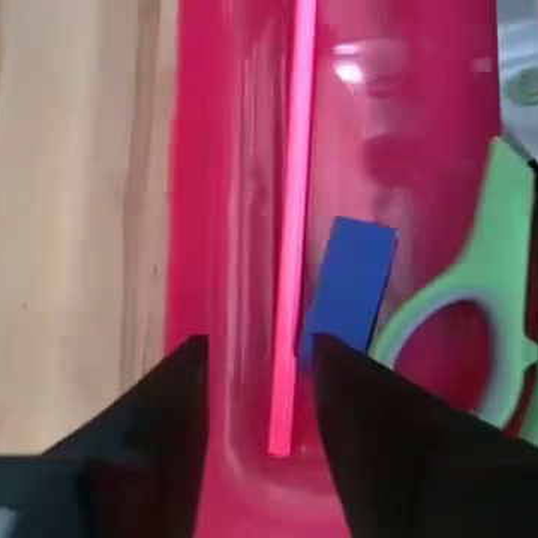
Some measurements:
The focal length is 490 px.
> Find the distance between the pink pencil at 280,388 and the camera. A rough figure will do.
~6 inches
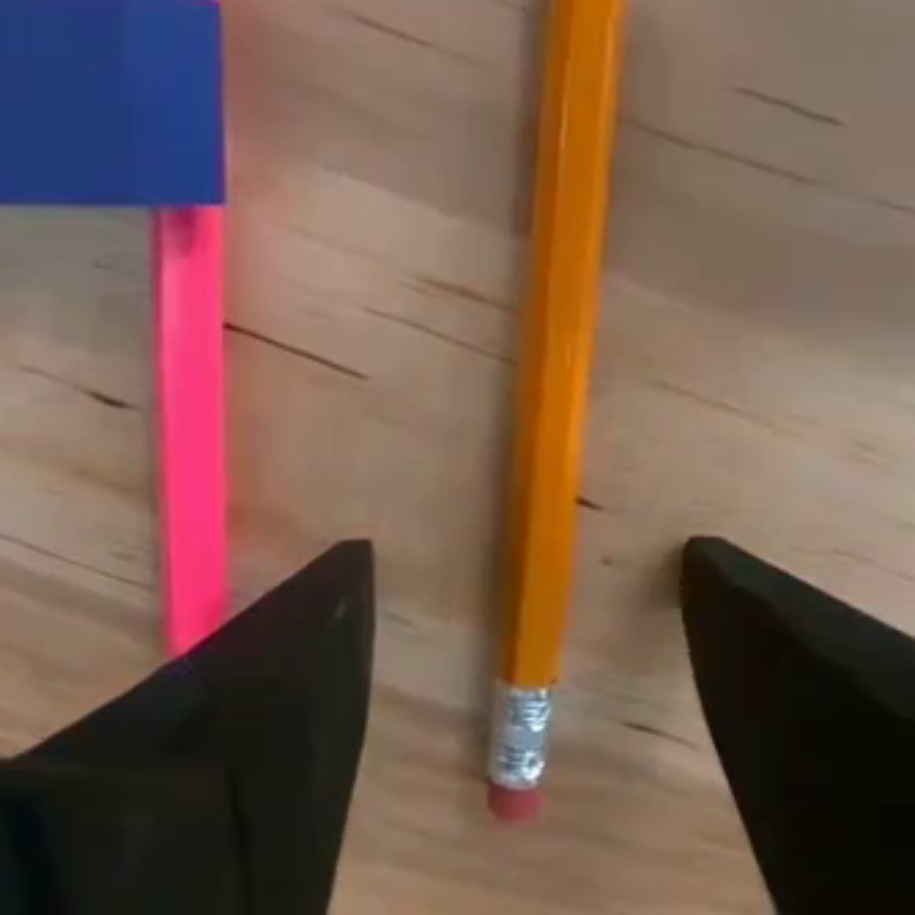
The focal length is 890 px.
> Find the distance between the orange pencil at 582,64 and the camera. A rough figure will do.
~4 inches
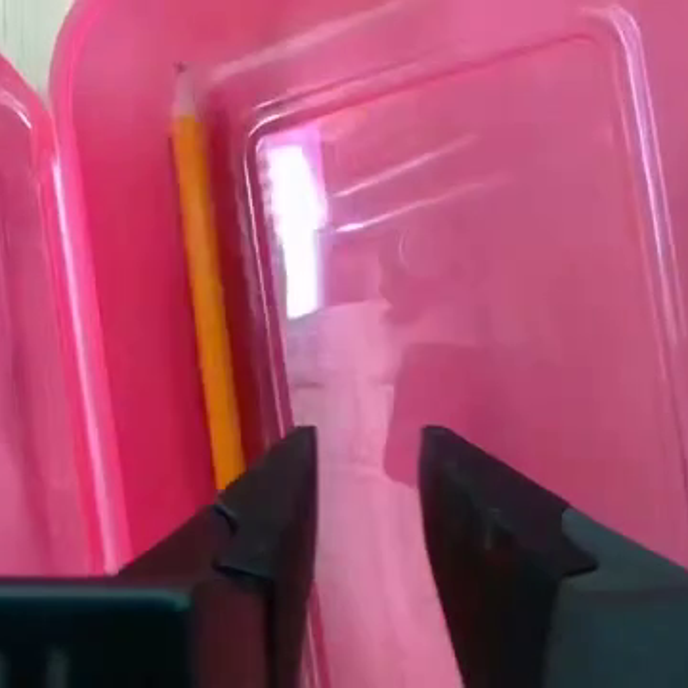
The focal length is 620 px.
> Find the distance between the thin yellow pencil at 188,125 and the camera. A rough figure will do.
~6 inches
